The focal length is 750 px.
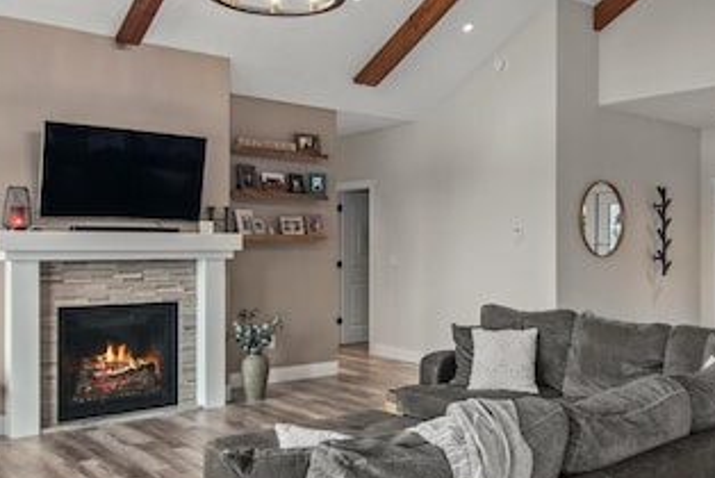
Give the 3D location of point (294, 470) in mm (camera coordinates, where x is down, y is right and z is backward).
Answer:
(553, -145, -1835)

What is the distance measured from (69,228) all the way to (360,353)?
4239 millimetres

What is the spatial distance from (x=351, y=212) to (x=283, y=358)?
3224 mm

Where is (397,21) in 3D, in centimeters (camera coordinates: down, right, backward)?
(-196, 37, -677)

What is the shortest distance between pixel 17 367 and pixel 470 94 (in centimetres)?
487

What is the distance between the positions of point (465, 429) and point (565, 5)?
19.9ft

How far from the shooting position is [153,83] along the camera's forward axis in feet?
20.6

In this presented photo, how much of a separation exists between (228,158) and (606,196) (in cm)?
367

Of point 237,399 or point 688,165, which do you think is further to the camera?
point 688,165

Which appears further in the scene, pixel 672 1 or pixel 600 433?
pixel 672 1

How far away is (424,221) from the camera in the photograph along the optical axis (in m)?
8.40

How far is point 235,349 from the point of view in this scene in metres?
7.14

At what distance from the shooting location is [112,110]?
20.0ft

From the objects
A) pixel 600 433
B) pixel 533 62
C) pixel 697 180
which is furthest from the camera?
pixel 697 180

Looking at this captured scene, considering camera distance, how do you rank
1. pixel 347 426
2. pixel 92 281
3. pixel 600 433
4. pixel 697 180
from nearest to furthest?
pixel 600 433 → pixel 347 426 → pixel 92 281 → pixel 697 180

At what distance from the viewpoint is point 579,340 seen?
4.43 m

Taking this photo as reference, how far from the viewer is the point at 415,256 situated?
8.51m

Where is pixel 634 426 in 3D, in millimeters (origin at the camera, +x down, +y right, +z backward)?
(563, 832, -2208)

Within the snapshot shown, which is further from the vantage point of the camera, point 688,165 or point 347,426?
point 688,165

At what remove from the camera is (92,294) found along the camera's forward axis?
5993 millimetres

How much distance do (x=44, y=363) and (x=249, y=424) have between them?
1.56 m

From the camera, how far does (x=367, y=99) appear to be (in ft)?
25.3

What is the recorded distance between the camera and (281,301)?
24.5ft
